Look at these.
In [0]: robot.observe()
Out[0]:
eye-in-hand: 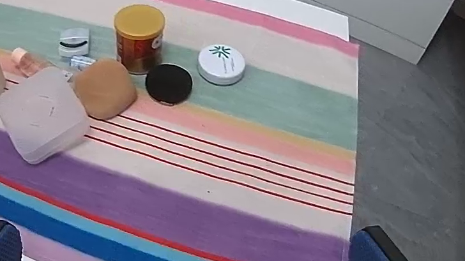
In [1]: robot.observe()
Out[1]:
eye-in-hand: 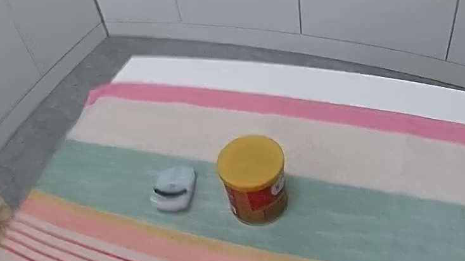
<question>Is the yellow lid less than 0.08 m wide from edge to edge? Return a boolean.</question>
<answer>true</answer>
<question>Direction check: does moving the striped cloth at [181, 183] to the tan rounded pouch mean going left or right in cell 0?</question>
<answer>left</answer>
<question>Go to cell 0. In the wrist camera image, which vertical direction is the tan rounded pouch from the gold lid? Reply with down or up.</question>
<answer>down</answer>
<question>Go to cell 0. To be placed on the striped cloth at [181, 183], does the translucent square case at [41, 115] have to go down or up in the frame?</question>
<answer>down</answer>
